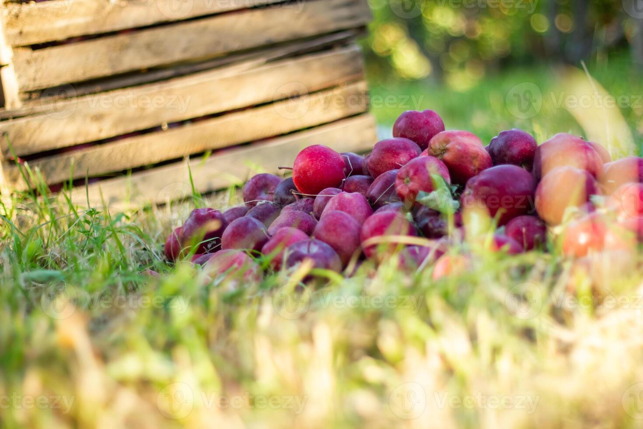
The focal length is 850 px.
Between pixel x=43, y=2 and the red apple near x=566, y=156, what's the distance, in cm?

72.5 cm

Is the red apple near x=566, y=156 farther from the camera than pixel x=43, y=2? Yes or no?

No

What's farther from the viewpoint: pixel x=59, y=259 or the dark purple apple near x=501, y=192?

Pixel x=59, y=259

